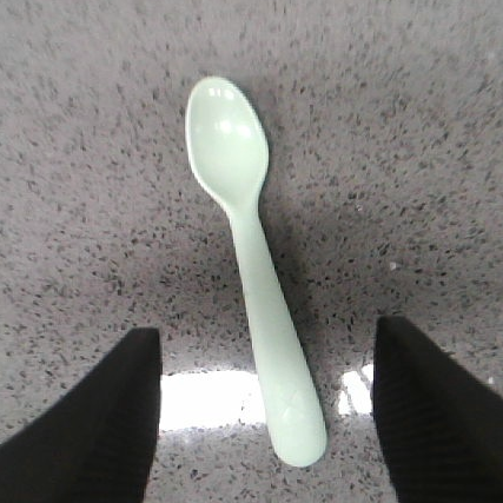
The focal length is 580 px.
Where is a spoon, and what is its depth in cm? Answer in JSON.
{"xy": [257, 280], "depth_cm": 22.6}
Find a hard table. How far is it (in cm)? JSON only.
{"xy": [490, 132], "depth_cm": 23.5}
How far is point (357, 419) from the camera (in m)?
0.226
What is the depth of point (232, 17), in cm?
24.9
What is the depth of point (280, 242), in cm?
23.7
